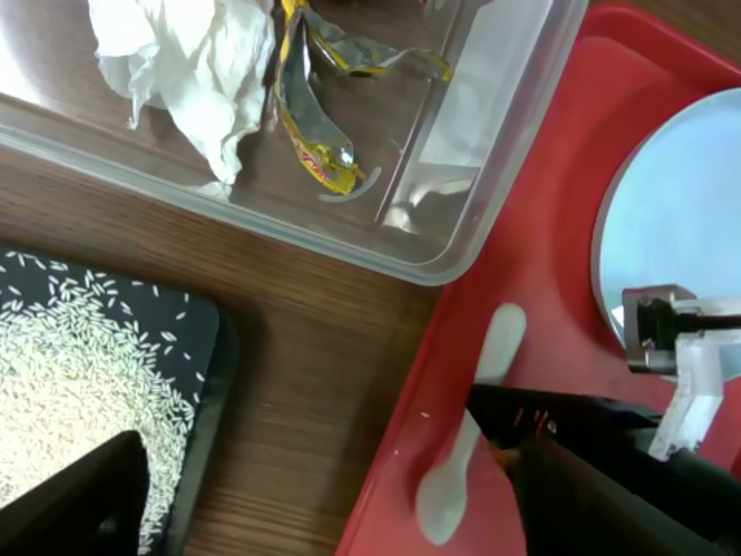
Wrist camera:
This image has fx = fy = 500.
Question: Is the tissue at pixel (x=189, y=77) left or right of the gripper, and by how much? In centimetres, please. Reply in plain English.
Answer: The TCP must translate sideways to align with the tissue at pixel (x=189, y=77), by 6.6 cm left.

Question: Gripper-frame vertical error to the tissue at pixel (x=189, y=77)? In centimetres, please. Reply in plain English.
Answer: Aligning the fingers with the tissue at pixel (x=189, y=77), as seen in the wrist camera, takes a vertical move of 5.5 cm up.

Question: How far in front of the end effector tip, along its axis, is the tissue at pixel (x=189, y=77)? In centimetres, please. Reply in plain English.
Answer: Moving straight along its axis, the tool tip reaches the level of the tissue at pixel (x=189, y=77) after 17.4 cm.

